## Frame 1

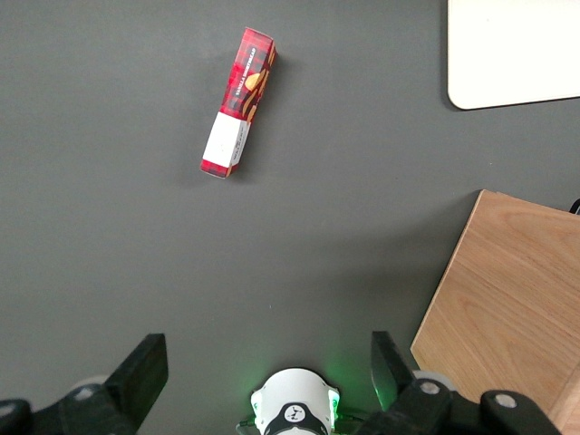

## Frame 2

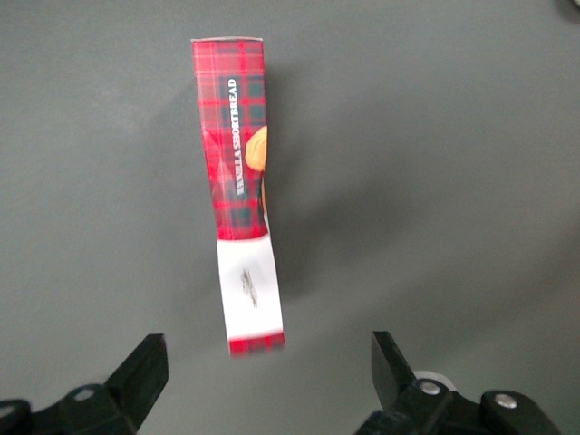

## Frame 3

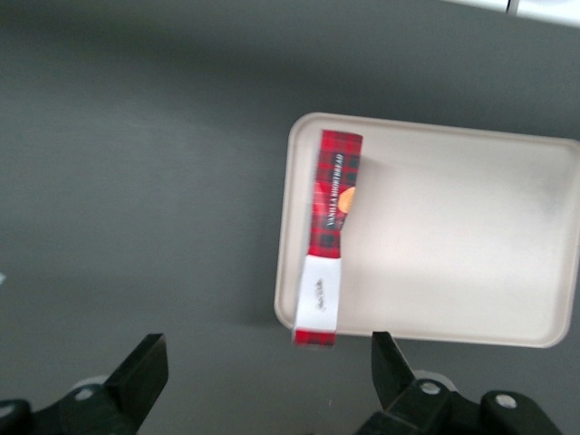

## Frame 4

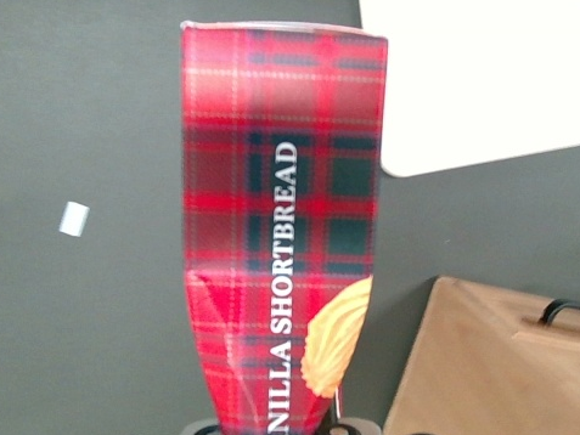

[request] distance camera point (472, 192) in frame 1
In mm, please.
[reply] 642 mm
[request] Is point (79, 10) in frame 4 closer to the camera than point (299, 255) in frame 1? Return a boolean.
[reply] true
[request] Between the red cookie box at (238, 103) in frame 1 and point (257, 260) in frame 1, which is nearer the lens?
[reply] the red cookie box at (238, 103) in frame 1
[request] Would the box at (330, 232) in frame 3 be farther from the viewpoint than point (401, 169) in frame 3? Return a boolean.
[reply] false
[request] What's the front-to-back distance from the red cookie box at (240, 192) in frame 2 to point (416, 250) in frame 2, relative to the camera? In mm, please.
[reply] 141 mm
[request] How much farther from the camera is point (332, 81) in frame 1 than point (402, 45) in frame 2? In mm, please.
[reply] 281 mm
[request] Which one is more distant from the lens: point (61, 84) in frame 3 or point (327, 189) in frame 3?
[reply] point (61, 84) in frame 3
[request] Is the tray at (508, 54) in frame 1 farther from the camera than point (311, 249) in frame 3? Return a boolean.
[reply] true
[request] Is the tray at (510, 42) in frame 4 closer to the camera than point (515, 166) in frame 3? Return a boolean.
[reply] false
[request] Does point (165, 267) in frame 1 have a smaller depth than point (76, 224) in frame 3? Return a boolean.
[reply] false
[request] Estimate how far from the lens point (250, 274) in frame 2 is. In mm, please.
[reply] 241 mm
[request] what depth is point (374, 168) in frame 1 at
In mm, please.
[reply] 631 mm
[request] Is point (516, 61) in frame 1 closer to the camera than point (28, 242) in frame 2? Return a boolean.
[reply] false
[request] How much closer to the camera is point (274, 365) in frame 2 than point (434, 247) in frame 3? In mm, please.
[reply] 60 mm
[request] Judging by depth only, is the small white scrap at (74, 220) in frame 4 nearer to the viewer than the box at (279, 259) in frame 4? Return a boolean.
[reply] false
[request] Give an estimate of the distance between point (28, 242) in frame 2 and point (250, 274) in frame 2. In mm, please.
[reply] 211 mm
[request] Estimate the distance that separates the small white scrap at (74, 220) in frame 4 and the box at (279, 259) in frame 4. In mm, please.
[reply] 514 mm
